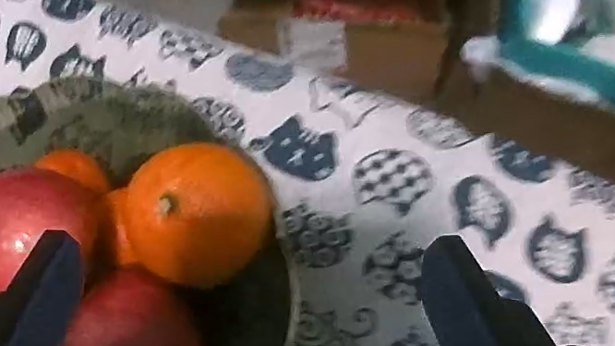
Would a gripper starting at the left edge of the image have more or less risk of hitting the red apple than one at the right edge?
more

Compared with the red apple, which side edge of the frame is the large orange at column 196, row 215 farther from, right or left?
left

